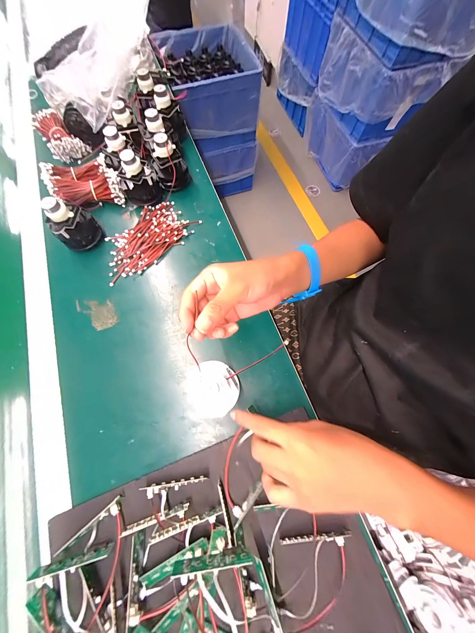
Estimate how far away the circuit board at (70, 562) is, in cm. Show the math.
Edges: (28, 578), (112, 551)
Real size ≈ 9.9 cm
Size in the image = √((112 − 28)² + (578 − 551)²) = 88 px
Focal length ≈ 220 px
Depth = focal length × real size / size in the image = 220 × 9.9 / 88 = 24.8 cm
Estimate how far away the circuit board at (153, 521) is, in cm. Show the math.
Edges: (121, 535), (188, 507)
Real size ≈ 8.8 cm
Size in the image = √((188 − 121)² + (535 − 507)²) = 73 px
Depth = focal length × real size / size in the image = 220 × 8.8 / 73 = 26.5 cm
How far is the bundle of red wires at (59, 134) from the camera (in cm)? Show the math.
Edges: (34, 113), (81, 162)
Real size ≈ 14.7 cm
Size in the image = √((81 − 34)² + (162 − 113)²) = 68 px
Depth = focal length × real size / size in the image = 220 × 14.7 / 68 = 47.6 cm
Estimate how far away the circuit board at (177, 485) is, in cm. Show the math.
Edges: (146, 495), (207, 476)
Real size ≈ 7.9 cm
Size in the image = √((207 − 146)² + (495 − 476)²) = 64 px
Depth = focal length × real size / size in the image = 220 × 7.9 / 64 = 27.2 cm
